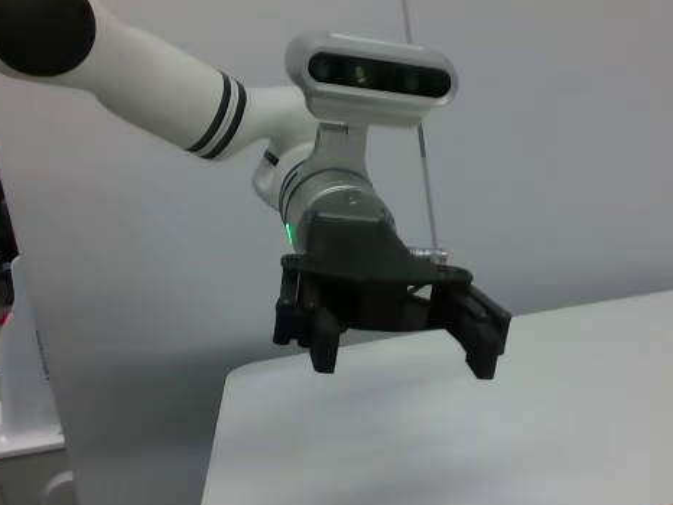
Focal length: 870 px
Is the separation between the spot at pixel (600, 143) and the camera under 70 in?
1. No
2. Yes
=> 2
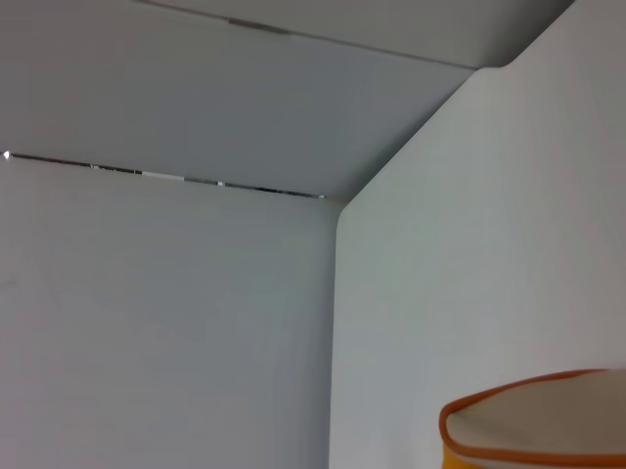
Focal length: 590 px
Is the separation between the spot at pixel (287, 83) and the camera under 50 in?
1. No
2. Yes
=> 2
